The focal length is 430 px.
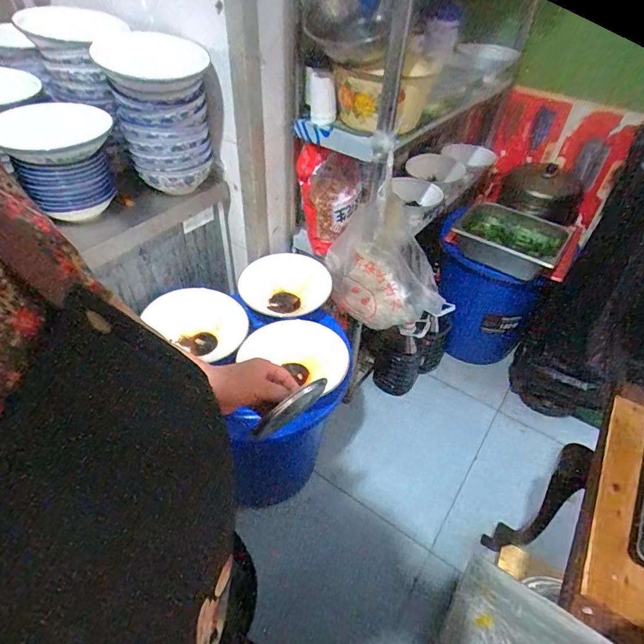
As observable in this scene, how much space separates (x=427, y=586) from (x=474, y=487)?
320 mm

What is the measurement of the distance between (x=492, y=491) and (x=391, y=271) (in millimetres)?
752

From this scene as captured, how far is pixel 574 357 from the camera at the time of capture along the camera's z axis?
4.466 feet

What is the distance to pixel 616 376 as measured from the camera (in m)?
1.25

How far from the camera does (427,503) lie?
4.190ft

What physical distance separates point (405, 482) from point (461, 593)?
2.949 ft

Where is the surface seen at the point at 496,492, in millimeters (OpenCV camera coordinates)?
(517, 505, 1277)

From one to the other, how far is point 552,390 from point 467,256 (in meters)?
0.51

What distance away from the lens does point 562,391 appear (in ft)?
4.44

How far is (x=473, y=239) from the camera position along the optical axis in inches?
49.20

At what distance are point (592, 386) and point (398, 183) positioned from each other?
83.6cm

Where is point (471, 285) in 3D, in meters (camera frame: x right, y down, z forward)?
(0.485, -0.117, 1.391)

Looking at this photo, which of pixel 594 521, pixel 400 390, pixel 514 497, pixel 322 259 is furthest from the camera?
pixel 400 390

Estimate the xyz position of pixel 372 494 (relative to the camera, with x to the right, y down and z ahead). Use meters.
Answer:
(0.151, 0.520, 1.297)

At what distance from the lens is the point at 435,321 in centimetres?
140.6

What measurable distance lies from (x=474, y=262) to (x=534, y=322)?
292 mm

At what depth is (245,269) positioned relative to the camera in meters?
1.18

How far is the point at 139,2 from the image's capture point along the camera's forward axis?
100.4 cm

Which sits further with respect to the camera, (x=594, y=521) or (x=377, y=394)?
(x=377, y=394)

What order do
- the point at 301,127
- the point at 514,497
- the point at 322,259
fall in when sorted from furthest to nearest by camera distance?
the point at 514,497 > the point at 322,259 > the point at 301,127

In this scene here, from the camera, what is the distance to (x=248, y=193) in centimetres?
110.3

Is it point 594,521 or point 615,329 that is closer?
point 594,521
